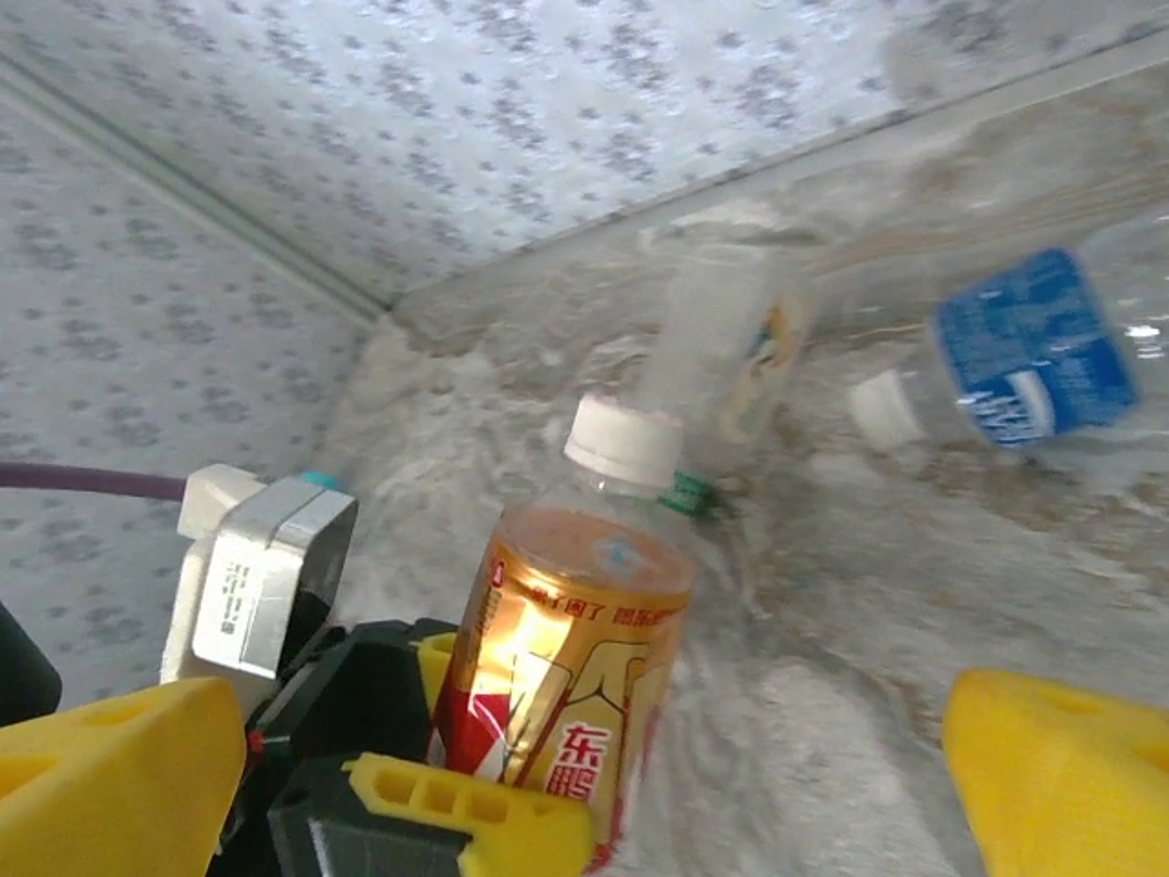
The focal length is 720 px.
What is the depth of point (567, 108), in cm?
49.7
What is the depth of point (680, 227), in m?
0.50
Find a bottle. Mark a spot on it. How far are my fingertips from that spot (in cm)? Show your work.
Where the fingertips would meet: pixel (595, 709), depth ~ 9.3 cm
Bottle: pixel (567, 644), depth ~ 17.9 cm
Ahead = object depth - fingertip depth = 17.9 - 9.3 = 8.6 cm
Right of the fingertips ~ -0.6 cm
Down from the fingertips ~ 1.6 cm
Straight-line distance = sqrt(ahead**2 + right**2 + down**2) = sqrt(8.6**2 + (-0.6)**2 + 1.6**2) = 8.8 cm
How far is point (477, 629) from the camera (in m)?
0.19
